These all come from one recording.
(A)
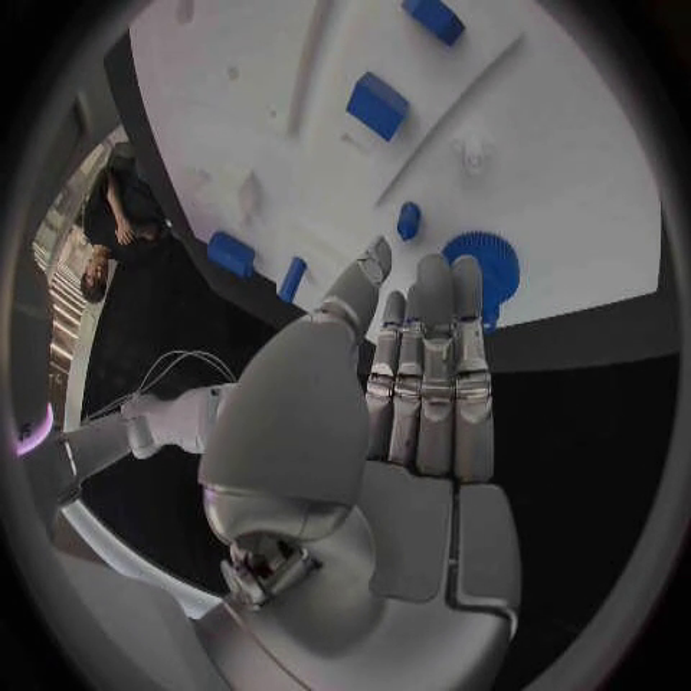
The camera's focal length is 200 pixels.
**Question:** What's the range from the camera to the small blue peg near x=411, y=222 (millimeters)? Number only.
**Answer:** 104

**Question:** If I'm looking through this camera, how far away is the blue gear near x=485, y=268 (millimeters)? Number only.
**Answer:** 104

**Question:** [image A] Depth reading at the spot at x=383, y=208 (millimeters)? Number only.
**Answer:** 120

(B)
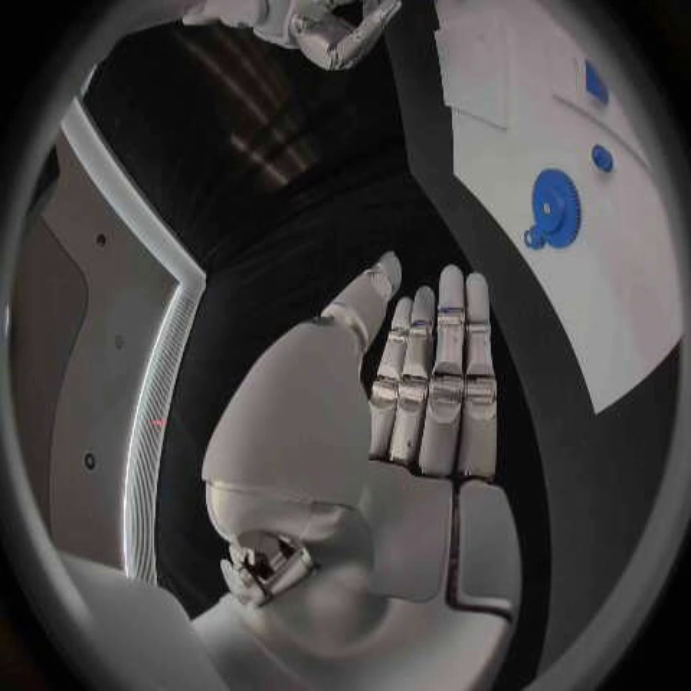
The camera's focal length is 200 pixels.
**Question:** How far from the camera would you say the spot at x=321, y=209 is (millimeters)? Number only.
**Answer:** 1320

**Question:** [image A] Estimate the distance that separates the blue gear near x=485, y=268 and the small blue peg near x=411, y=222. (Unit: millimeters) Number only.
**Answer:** 55

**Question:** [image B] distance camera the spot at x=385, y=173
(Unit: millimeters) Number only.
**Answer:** 1161

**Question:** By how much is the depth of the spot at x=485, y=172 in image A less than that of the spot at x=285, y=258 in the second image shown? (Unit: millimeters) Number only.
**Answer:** 1193

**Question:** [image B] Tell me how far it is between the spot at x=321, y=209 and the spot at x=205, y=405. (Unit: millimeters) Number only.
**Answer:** 1405

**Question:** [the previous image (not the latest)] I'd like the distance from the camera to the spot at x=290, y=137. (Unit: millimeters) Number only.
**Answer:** 96

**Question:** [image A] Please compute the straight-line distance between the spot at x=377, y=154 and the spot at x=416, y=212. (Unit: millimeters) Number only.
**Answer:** 38

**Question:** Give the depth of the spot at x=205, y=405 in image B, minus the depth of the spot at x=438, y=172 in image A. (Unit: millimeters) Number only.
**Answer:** 1023

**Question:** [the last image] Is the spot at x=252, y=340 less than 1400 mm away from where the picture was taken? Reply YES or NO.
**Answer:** YES

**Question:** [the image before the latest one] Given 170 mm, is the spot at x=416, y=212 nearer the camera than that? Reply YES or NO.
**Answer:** YES

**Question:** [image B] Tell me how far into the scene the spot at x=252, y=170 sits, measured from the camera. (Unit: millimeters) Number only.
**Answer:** 1009

